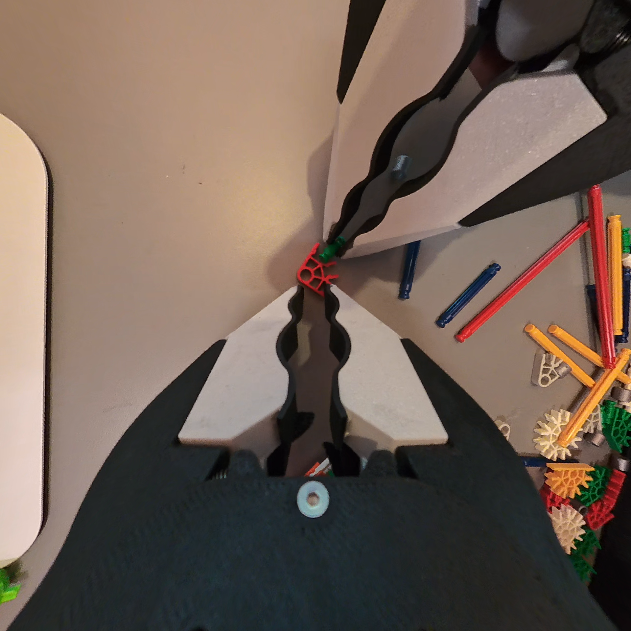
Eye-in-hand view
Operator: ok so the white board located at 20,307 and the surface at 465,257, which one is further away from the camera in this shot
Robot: the surface at 465,257
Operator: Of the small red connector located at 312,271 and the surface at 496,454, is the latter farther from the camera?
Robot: no
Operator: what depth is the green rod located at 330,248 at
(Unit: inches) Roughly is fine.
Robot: 6 in
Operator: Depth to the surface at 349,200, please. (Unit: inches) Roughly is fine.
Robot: 4 in
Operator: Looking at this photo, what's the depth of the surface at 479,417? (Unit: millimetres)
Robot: 68 mm
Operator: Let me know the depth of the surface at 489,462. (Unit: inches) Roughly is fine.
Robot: 2 in
